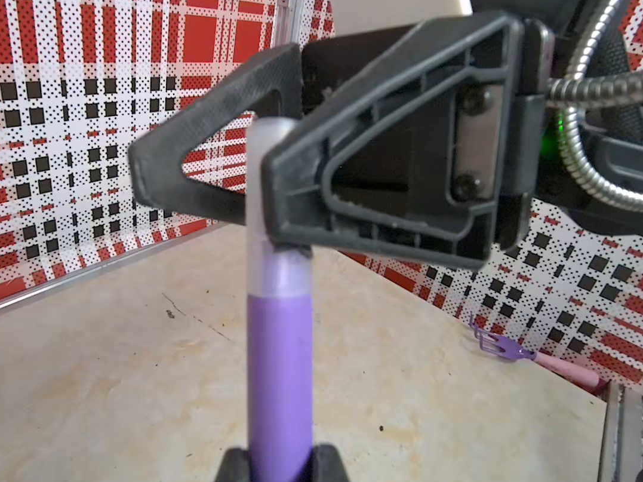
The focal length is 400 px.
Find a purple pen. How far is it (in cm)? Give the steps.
Location: (277, 267)
Edges: (247, 361), (311, 360)
Span in the image = √((311 - 247)² + (361 - 360)²) = 64 px
Actual span ≈ 1.3 cm
Depth = focal length · actual span / span in the image = 400 · 1.3 / 64 = 8.1 cm
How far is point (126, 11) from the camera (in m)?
0.584
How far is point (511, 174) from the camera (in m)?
0.120
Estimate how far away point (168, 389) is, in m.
0.505
